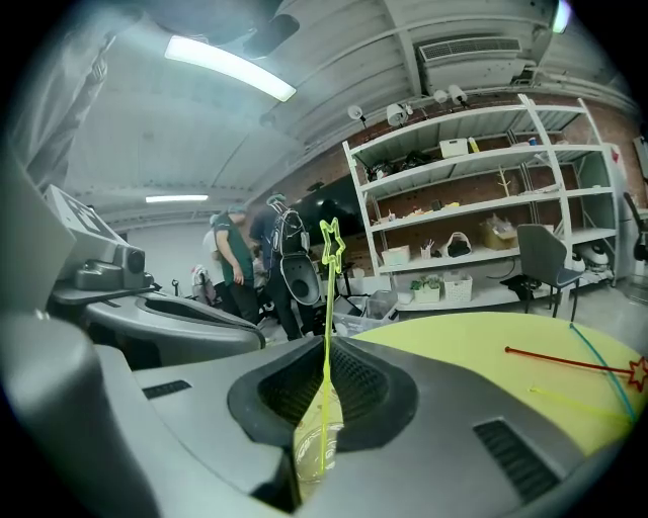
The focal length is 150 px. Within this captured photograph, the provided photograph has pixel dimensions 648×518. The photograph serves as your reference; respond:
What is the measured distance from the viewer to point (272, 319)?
8.180ft

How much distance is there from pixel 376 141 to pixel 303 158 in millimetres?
1627

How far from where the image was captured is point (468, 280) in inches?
44.99

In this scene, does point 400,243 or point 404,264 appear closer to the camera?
point 404,264

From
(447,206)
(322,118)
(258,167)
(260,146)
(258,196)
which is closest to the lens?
(447,206)

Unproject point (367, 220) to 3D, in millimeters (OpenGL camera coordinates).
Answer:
(428, 423, -1549)

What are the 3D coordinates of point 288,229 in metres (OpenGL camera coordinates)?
(-0.338, 0.278, -1.324)

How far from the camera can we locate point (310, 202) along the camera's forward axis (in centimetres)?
214.1

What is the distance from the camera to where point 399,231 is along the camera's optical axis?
2.02 m

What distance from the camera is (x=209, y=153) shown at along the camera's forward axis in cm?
191.3

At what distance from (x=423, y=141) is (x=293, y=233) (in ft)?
5.94

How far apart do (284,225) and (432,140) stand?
1.95m

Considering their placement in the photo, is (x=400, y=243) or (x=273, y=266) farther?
(x=400, y=243)

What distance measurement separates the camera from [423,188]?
5.597 feet

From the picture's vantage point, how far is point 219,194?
3101 millimetres

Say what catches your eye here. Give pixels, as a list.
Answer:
- yellow-green star stick [331,243]
- clear cup [315,449]

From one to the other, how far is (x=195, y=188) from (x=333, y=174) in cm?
305.5

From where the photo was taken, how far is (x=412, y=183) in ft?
5.16
